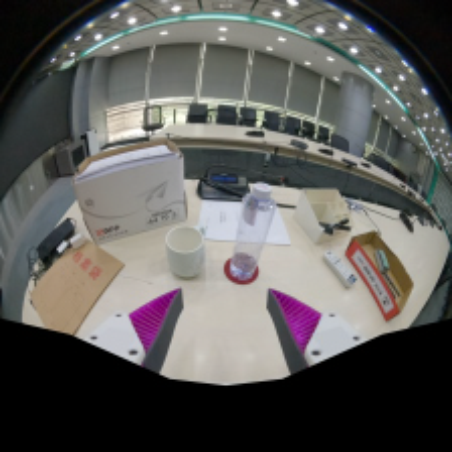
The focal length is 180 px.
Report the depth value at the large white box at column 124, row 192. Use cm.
39.4 cm or so.
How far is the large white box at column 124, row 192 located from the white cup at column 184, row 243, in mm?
I'd say 208 mm.
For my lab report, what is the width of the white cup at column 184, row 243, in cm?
roughly 8.1 cm
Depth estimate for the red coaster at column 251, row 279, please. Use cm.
I'd estimate 42.4 cm.
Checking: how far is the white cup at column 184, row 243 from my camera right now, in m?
The white cup at column 184, row 243 sits about 0.420 m away.
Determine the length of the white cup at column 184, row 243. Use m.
My estimate is 0.117 m.
